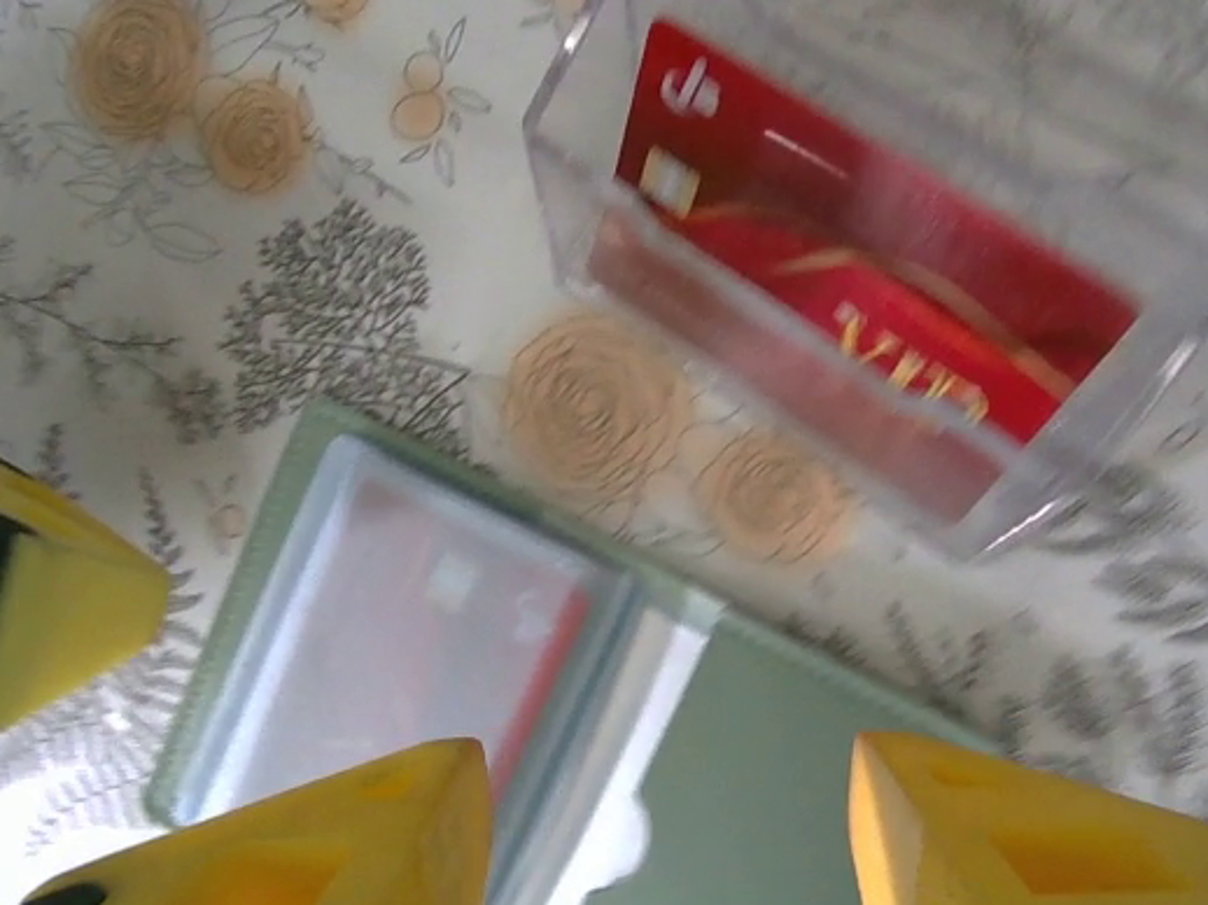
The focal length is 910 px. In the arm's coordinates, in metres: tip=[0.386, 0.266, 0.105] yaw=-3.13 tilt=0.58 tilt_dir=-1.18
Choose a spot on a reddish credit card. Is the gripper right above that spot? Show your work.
Reddish credit card: pixel (864, 225)
Where the gripper would land: (770, 655)
Error right in the picture ≈ 0.022 m
Error up in the picture ≈ 0.071 m
Picture right, in the arm's axes = (cos(yaw), sin(yaw)) = (cos(-3.13), sin(-3.13)) = (-1.000, -0.012)
Picture up, in the arm's axes = (-sin(yaw), cos(yaw)) = (0.012, -1.000)
Move = error right × picture right + error up × picture up = 0.022 × (-1.000, -0.012) + 0.071 × (0.012, -1.000) = (-0.021, -0.071) m
Goal = tip + move = (0.386, 0.266) + (-0.021, -0.071) = (0.365, 0.195) m
Distance to move = √((-0.021)² + (-0.071)²) = 0.074 m
Lined up (within 0.02 m)? 0.074 ≥ 0.02, so no
